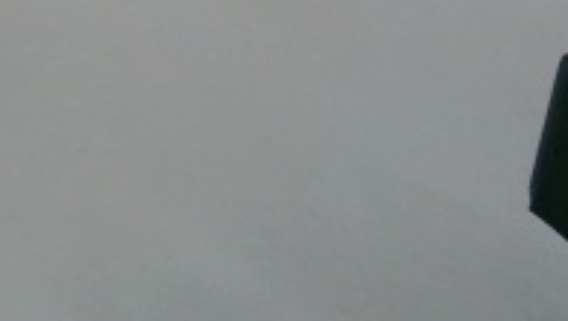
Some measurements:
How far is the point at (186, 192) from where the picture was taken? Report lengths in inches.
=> 7.7
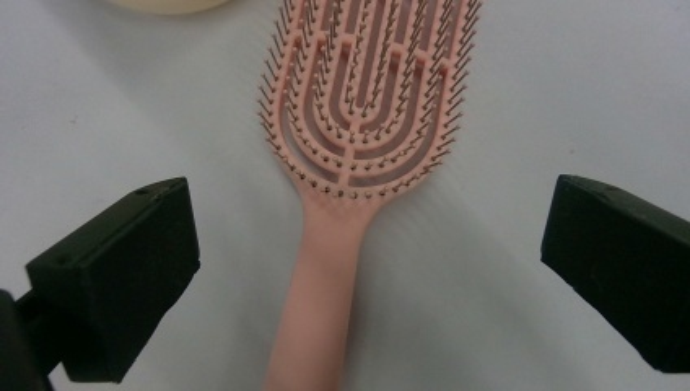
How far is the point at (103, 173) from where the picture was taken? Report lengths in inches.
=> 5.6
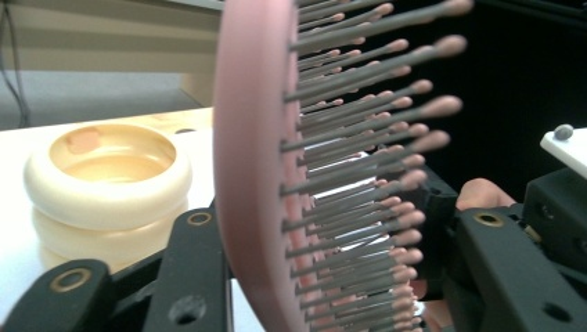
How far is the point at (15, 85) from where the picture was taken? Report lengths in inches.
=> 46.9
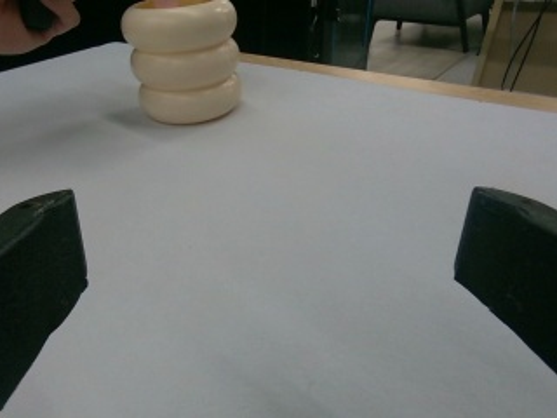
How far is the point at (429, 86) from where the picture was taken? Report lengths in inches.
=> 18.8
